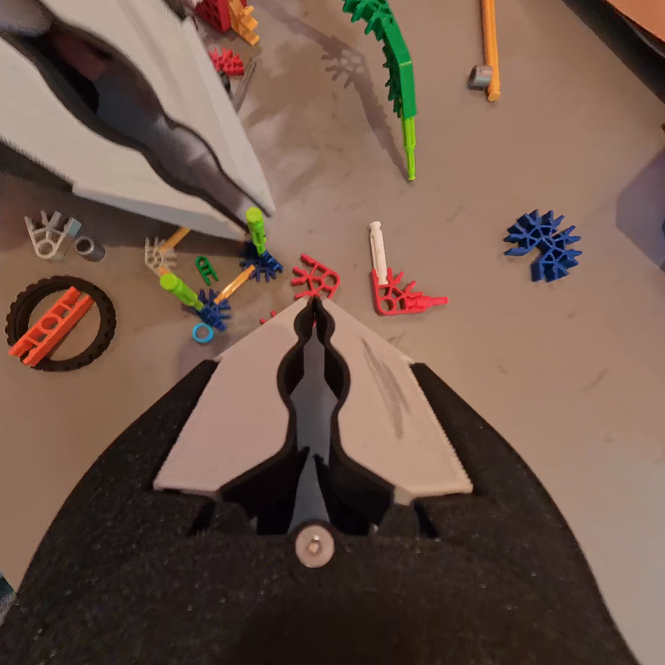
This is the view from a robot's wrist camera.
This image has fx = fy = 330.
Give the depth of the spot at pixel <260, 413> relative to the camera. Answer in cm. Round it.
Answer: 8 cm
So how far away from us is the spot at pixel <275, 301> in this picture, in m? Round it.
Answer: 0.16 m
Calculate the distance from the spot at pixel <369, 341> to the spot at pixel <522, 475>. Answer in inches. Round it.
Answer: 2 in
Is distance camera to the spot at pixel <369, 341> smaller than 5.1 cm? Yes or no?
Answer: no
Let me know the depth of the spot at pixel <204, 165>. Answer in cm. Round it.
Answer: 17 cm
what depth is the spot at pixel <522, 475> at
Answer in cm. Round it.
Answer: 7 cm
